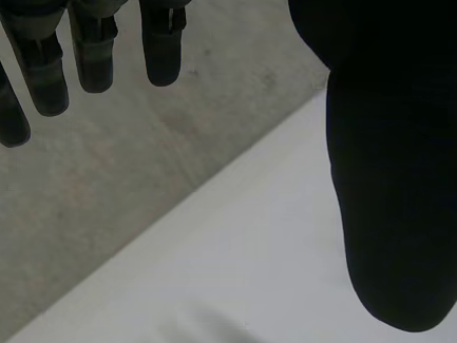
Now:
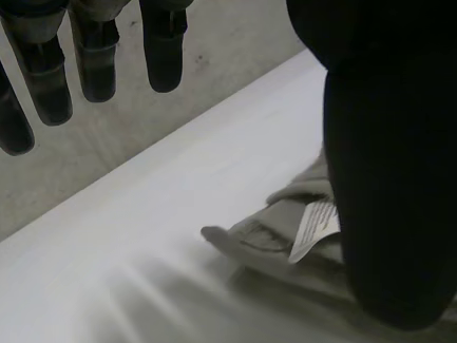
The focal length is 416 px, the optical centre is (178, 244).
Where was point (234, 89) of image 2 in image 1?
[300, 103]
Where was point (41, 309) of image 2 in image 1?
[210, 305]
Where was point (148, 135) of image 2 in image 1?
[226, 153]
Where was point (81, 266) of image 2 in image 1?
[229, 267]
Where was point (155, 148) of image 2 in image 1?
[238, 164]
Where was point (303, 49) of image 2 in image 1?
hidden
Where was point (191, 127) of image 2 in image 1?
[269, 141]
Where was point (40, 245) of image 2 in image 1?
[159, 258]
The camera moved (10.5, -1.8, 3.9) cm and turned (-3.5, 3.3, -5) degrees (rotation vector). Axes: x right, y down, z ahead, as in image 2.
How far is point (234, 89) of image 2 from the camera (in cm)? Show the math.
Same point in image 1: (300, 103)
Lens distortion: small
Without the rotation = (300, 103) rotated by (3.5, -3.3, 5) degrees = (290, 87)
Shift in x = 290 - 234 = 56 px
Pixels from centre = 290 - 178 = 112 px
Depth = (focal length * move right - pixels from centre * move ahead) / shift = (416 * 10.5 - 112 * 3.9) / 56 = (4368 - 436.8) / 56 = 3931.2 / 56 = 70.2 cm
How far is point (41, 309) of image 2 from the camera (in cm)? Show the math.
Same point in image 1: (210, 305)
Lens distortion: small
Without the rotation = (210, 305) rotated by (3.5, -3.3, 5) degrees = (182, 281)
Shift in x = 182 - 41 = 141 px
Pixels from centre = 182 - 178 = 4 px
Depth = (focal length * move right - pixels from centre * move ahead) / shift = (416 * 10.5 - 4 * 3.9) / 141 = (4368 - 15.6) / 141 = 4352.4 / 141 = 30.9 cm
